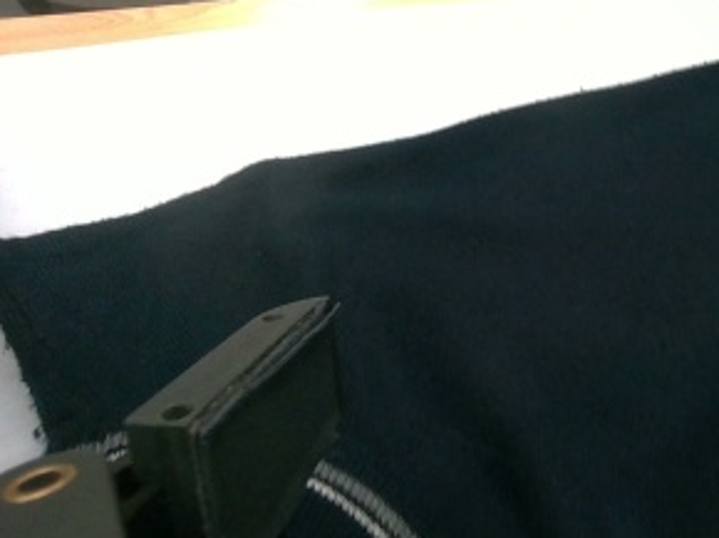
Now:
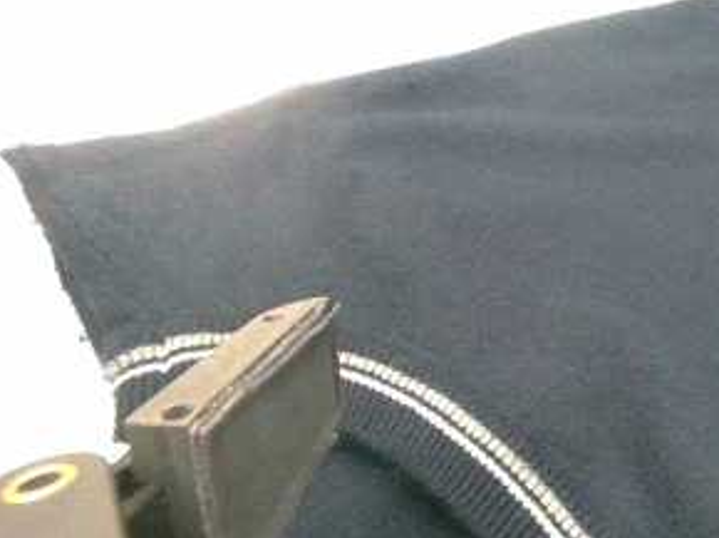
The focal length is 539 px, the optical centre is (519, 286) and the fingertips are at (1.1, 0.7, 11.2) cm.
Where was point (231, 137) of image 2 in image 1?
[190, 219]
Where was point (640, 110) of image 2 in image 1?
[604, 190]
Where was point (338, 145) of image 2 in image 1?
[292, 226]
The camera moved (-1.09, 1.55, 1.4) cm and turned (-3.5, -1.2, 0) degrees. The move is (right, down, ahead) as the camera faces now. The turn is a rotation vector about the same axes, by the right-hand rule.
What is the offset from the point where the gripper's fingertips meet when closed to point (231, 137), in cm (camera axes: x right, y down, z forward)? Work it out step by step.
Match in image 1: (190, 219)
Lens distortion: small
Corrected for the turn = (190, 219) rotated by (3.5, 1.2, 0) degrees = (202, 186)
Parallax in y = 186 − 137 = 49 px
Pixels from centre = 186 − 286 = -100 px
Depth = (focal length × move down − pixels from centre × move ahead) / parallax = (539 × 1.55 − (-100) × 1.4) / 49 = (835.45 − (-140)) / 49 = 975.45 / 49 = 19.9 cm
Right of the camera = (x − centre x) × depth / focal length = (231 − 519) × 19.9 / 539 = -10.6 cm
Down from the camera = (y − centre y) × depth / focal length = (137 − 286) × 19.9 / 539 = -5.5 cm
From the fingertips = (right, down, depth) − fingertips = (-10.6, -5.5, 19.9) − (1.1, 0.7, 11.2) = (-11.7, -6.2, 8.7) cm
Between the fingers? no
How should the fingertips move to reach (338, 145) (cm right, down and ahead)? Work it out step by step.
Match in image 1: (292, 226)
Lens distortion: small
Corrected for the turn = (292, 226) rotated by (3.5, 1.2, 0) degrees = (303, 193)
Parallax in y = 193 − 145 = 48 px
Pixels from centre = 193 − 286 = -93 px
Depth = (focal length × move down − pixels from centre × move ahead) / parallax = (539 × 1.55 − (-93) × 1.4) / 48 = (835.45 − (-130.2)) / 48 = 965.65 / 48 = 20.1 cm
Right of the camera = (x − centre x) × depth / focal length = (338 − 519) × 20.1 / 539 = -6.7 cm
Down from the camera = (y − centre y) × depth / focal length = (145 − 286) × 20.1 / 539 = -5.3 cm
From the fingertips = (right, down, depth) − fingertips = (-6.7, -5.3, 20.1) − (1.1, 0.7, 11.2) = (-7.8, -6.0, 8.9) cm
Between the fingers? no
